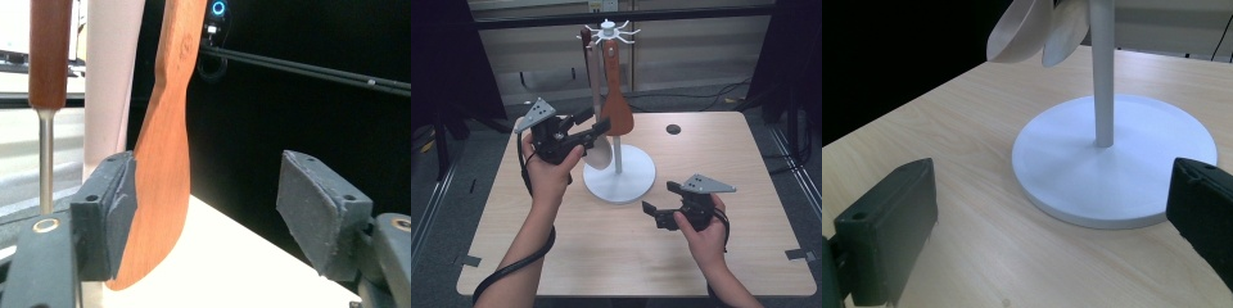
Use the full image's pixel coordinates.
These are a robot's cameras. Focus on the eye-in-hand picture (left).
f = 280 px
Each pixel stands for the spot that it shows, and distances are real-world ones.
[INFO] the spot at pixel (x=362, y=202) to the spot at pixel (x=254, y=38) dist: 130 cm.
[INFO] the dark-handled utensil at (x=49, y=52) camera depth: 12 cm.
[INFO] the spot at pixel (x=59, y=203) z-depth: 167 cm.
[INFO] depth at the spot at pixel (x=254, y=38): 125 cm.
[INFO] depth to the spot at pixel (x=242, y=220): 144 cm.
[INFO] the spot at pixel (x=273, y=46) distance from lens: 121 cm.
[INFO] deeper of the spot at pixel (x=362, y=202) and the spot at pixel (x=256, y=136): The spot at pixel (x=256, y=136).
[INFO] the spot at pixel (x=246, y=199) depth estimate: 141 cm.
